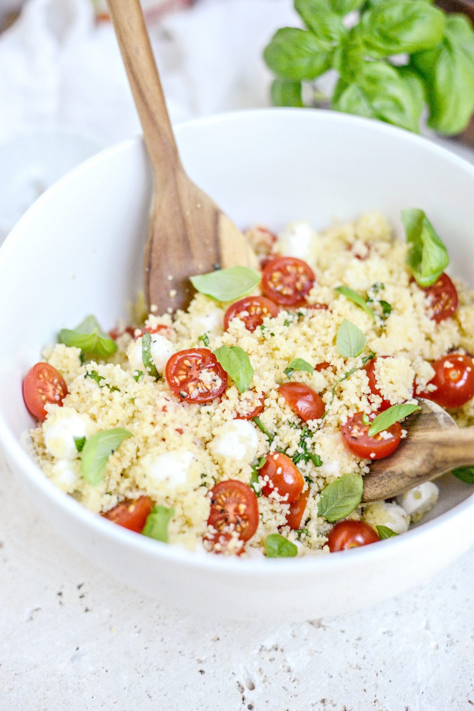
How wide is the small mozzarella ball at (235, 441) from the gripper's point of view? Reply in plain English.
The breadth of the small mozzarella ball at (235, 441) is about 21 millimeters.
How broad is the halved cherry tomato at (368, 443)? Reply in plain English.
A gripper closing on the halved cherry tomato at (368, 443) needs an opening of about 26 millimeters.
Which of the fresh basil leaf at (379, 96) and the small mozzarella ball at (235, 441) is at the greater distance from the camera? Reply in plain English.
Of the fresh basil leaf at (379, 96) and the small mozzarella ball at (235, 441), the one farther from the camera is the fresh basil leaf.
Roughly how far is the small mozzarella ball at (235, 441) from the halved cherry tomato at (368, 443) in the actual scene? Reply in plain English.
The vector from the small mozzarella ball at (235, 441) to the halved cherry tomato at (368, 443) has a length of 59 millimeters.
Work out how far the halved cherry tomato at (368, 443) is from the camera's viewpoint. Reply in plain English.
Along the camera's viewing axis, the halved cherry tomato at (368, 443) is 416 millimeters out.
